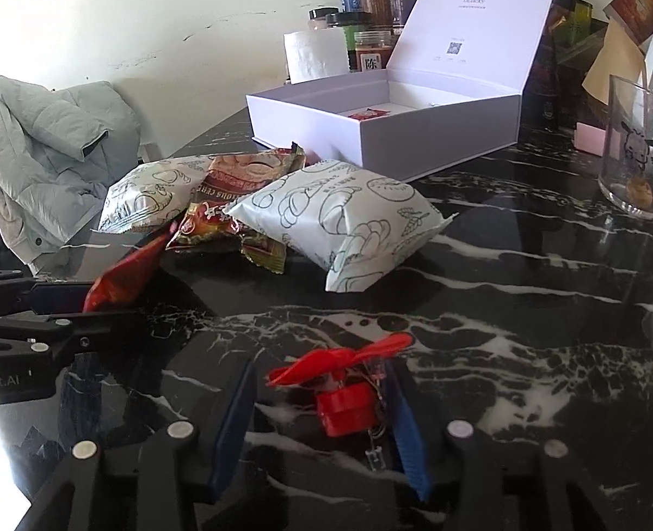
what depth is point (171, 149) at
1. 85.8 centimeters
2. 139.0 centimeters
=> 1
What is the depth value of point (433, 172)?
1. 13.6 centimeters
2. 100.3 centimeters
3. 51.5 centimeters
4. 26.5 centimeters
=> 4
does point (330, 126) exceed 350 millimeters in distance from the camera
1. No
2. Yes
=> 1
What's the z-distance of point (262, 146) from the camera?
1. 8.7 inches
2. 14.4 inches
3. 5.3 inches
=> 2
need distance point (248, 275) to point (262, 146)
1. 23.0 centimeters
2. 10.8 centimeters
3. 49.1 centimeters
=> 1
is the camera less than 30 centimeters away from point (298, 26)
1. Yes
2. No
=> 2
